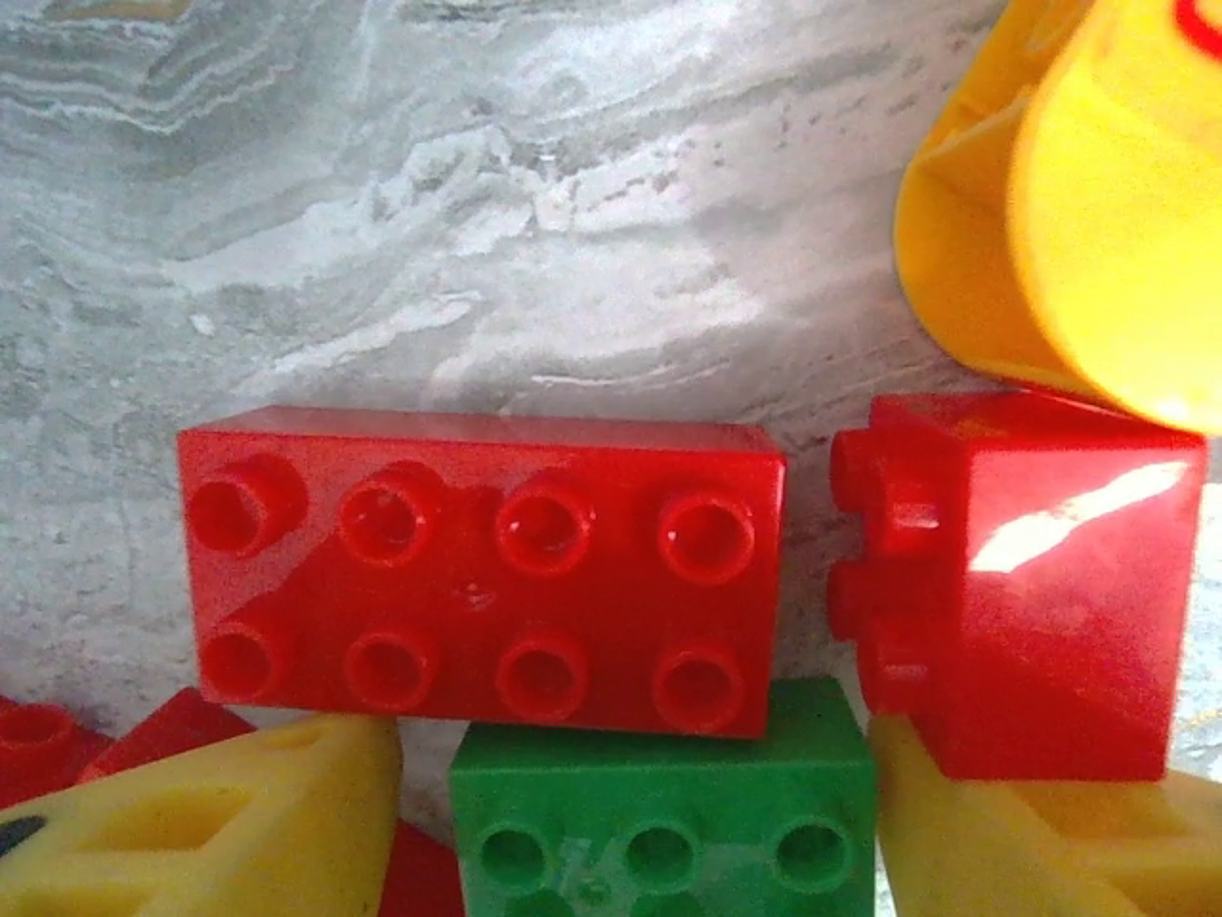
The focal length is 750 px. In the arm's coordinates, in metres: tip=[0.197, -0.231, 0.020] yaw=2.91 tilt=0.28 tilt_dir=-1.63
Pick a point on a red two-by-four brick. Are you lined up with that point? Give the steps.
Red two-by-four brick: pixel (478, 574)
Where the gripper would land: (630, 741)
Offset right in the picture ≈ -0.015 m
Offset up in the picture ≈ 0.025 m
Picture right, in the arm's axes = (cos(yaw), sin(yaw)) = (cos(2.91), sin(2.91)) = (-0.973, 0.230)
Picture up, in the arm's axes = (-sin(yaw), cos(yaw)) = (-0.230, -0.973)
Move = offset right * picture right + offset up * picture up = -0.015 * (-0.973, 0.230) + 0.025 * (-0.230, -0.973) = (0.009, -0.028) m
Target = tip + move = (0.197, -0.231) + (0.009, -0.028) = (0.206, -0.259) m
Distance to move = sqrt(0.009^2 + (-0.028)^2) = 0.029 m
Lined up (within 0.02 m)? 0.029 >= 0.02, so no
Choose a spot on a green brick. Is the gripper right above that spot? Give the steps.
Green brick: pixel (659, 822)
Where the gripper would land: (630, 741)
Offset right in the picture ≈ 0.004 m
Offset up in the picture ≈ 0.001 m
Picture right, in the arm's axes = (cos(yaw), sin(yaw)) = (cos(2.91), sin(2.91)) = (-0.973, 0.230)
Picture up, in the arm's axes = (-sin(yaw), cos(yaw)) = (-0.230, -0.973)
Move = offset right * picture right + offset up * picture up = 0.004 * (-0.973, 0.230) + 0.001 * (-0.230, -0.973) = (-0.004, 0.000) m
Target = tip + move = (0.197, -0.231) + (-0.004, 0.000) = (0.193, -0.231) m
Distance to move = sqrt((-0.004)^2 + 0.000^2) = 0.004 m
Lined up (within 0.02 m)? 0.004 < 0.02, so yes
